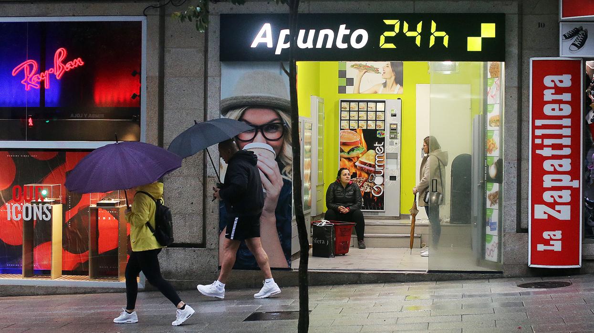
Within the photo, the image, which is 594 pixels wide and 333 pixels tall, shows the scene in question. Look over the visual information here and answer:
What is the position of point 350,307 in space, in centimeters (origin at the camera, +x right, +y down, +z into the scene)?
(57, 150, 740)

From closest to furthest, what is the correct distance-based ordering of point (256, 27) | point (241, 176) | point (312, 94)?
point (241, 176) → point (256, 27) → point (312, 94)

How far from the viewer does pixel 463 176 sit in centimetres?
905

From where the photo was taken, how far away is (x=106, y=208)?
9273 millimetres

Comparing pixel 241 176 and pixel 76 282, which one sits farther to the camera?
pixel 76 282

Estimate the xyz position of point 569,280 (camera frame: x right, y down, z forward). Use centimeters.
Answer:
(329, 137, 838)

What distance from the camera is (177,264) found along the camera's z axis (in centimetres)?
910

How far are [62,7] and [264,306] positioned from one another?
485cm

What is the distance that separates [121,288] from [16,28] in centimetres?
377

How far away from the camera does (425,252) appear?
34.9ft

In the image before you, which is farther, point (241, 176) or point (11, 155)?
point (11, 155)

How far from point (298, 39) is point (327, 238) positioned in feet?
10.3

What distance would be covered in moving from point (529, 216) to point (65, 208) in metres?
6.06

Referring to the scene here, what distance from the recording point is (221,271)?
8047 millimetres

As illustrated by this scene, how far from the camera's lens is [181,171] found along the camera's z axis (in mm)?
9117

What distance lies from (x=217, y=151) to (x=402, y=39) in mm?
2767

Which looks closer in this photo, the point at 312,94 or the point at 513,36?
the point at 513,36

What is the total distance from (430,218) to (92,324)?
4.38 metres

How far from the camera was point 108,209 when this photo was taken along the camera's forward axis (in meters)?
9.28

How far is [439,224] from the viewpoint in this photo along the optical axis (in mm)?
9023

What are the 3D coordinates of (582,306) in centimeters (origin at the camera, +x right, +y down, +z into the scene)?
(281, 138, 684)

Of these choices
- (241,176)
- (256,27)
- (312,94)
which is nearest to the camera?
(241,176)

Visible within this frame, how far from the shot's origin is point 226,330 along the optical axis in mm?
6602
